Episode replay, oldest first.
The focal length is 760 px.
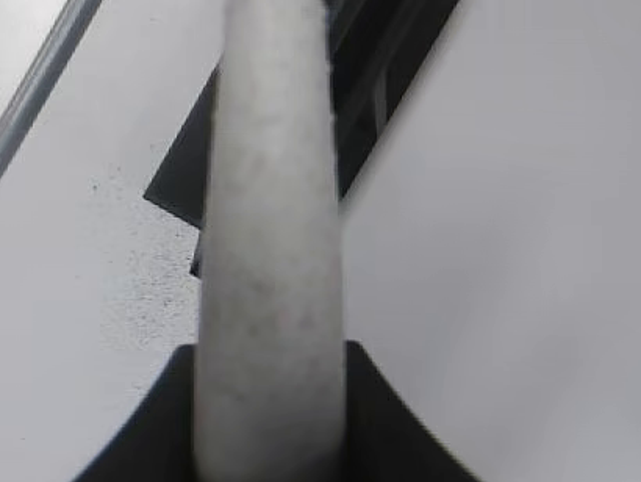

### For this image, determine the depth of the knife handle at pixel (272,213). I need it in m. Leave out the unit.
0.094

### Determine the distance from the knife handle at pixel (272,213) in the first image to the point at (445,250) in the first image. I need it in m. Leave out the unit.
0.265

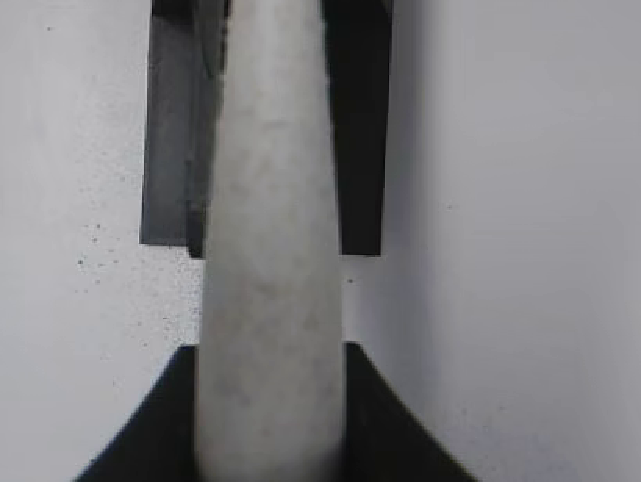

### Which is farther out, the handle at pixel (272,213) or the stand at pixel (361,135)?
stand

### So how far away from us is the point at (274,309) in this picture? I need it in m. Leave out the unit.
0.091

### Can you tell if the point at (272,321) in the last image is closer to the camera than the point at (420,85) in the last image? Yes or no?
Yes.

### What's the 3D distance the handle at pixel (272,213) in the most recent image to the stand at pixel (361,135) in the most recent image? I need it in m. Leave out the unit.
0.155

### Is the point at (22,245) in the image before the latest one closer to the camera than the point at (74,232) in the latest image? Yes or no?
No.

